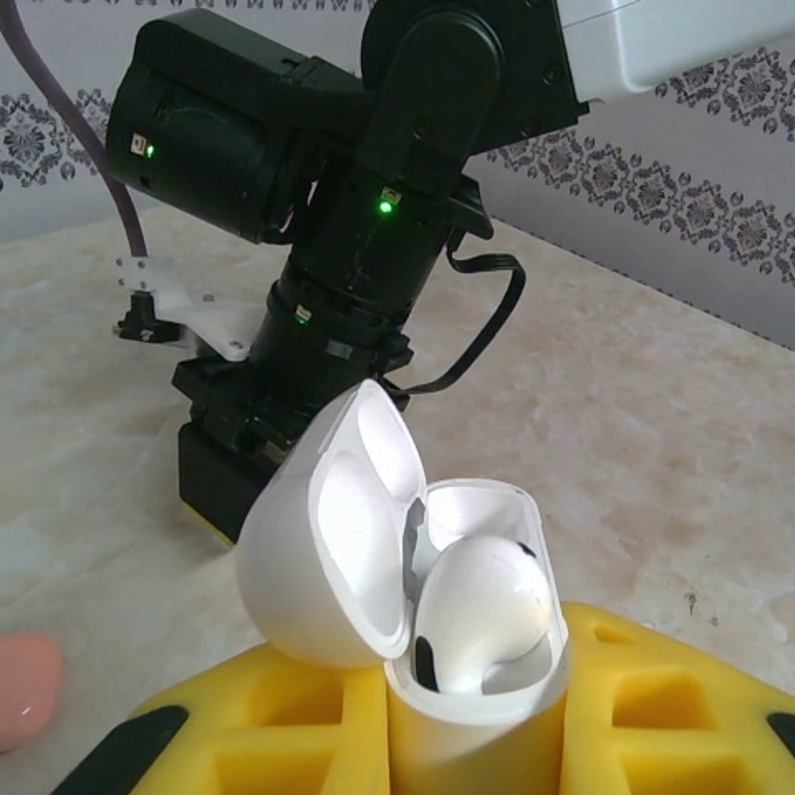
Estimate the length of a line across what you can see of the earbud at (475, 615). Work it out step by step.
Real span ≈ 1.4 cm
Edges: (420, 603), (546, 631)
Apparent span = sqrt((546 - 420)^2 + (631 - 603)^2) = 129 px
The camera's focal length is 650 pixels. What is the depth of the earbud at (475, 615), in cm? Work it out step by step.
Depth = focal length * real span / apparent span = 650 * 1.4 / 129 = 7.1 cm
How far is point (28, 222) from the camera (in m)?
0.54
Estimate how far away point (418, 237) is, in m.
0.25
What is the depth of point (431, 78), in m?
0.20
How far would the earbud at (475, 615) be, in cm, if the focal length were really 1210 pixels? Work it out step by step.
Depth = focal length * real span / apparent span = 1210 * 1.4 / 129 = 13.1 cm
